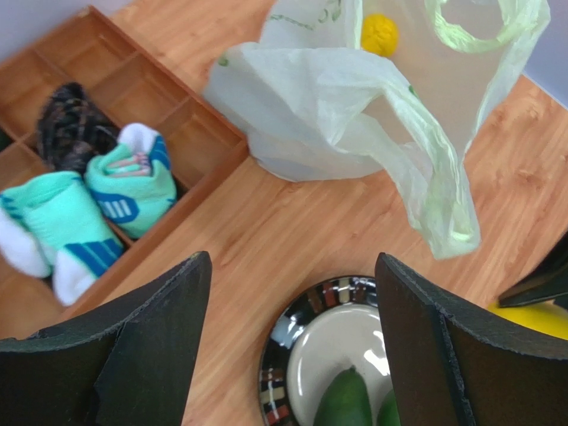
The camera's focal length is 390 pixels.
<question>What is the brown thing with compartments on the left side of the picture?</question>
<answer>A wooden divided tray</answer>
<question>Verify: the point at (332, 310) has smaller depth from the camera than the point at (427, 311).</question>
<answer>No.</answer>
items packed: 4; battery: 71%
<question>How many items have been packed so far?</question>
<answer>4 items</answer>
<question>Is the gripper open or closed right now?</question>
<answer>The gripper is open, with a gap between its two black fingers.</answer>
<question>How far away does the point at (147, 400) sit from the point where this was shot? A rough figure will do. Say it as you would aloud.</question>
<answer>Nine centimetres.</answer>
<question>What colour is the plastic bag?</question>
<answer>The plastic bag is white with some green marks.</answer>
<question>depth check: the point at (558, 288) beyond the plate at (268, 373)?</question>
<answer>No.</answer>
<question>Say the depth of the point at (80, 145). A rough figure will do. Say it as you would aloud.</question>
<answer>Thirty-nine centimetres.</answer>
